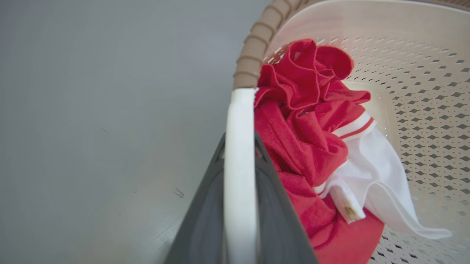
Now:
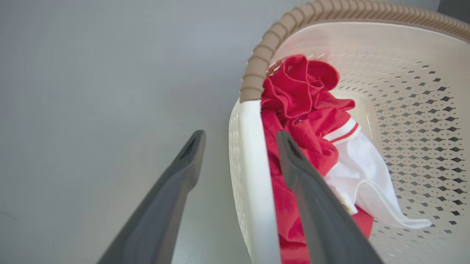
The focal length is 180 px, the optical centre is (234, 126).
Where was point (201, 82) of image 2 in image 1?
[193, 68]
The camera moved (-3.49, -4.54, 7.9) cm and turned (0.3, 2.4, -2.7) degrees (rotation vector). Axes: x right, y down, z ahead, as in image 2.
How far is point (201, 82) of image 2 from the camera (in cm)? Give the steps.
Same point in image 1: (193, 68)
Lens distortion: small
Corrected for the turn = (193, 68) rotated by (-0.3, -2.4, 2.7) degrees = (188, 66)
Parallax in y = 66 - 82 = -16 px
Pixels from centre = 66 - 126 = -60 px
Depth = (focal length * move down - pixels from centre * move ahead) / parallax = (180 * (-4.54) - (-60) * 7.9) / (-16) = (-817.2 - (-474)) / (-16) = -343.2 / (-16) = 21.4 cm
